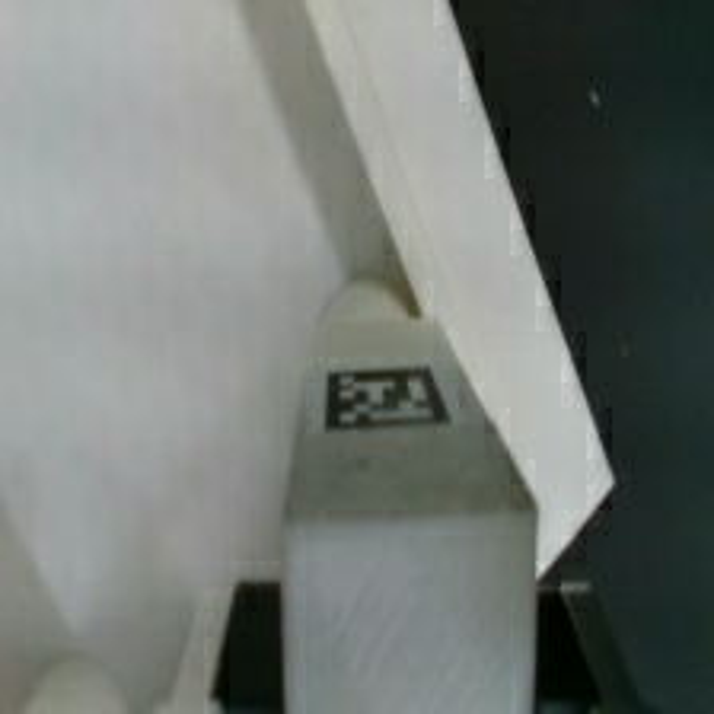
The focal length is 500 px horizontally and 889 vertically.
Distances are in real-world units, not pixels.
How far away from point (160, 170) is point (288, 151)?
3.7cm

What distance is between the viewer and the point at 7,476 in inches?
6.10

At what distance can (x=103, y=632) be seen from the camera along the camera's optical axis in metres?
0.162

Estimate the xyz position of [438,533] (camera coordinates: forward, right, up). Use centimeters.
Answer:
(6.3, 1.0, -1.3)

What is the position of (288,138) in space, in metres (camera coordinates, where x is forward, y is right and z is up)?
(0.146, -0.021, 0.035)

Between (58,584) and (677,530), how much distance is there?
0.200 metres

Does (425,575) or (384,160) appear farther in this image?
(384,160)

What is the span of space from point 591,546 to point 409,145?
0.331ft

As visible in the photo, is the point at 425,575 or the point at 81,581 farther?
the point at 81,581

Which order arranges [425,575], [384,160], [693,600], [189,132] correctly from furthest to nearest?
1. [693,600]
2. [189,132]
3. [384,160]
4. [425,575]

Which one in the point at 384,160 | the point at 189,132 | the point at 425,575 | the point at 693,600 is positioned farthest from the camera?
the point at 693,600

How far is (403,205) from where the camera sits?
4.82 inches

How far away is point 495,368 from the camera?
0.417 feet

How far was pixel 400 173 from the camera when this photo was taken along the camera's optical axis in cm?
12.1

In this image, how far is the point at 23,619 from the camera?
16.1 cm

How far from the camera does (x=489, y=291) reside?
0.408 feet

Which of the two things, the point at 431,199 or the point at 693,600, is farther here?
the point at 693,600

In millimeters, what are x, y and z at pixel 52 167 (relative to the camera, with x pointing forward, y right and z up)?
(144, -88, 29)

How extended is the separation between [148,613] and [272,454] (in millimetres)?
50

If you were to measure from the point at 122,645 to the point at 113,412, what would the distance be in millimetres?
44

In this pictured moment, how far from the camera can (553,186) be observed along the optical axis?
0.497ft

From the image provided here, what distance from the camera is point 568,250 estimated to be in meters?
0.154

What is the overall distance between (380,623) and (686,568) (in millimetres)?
150
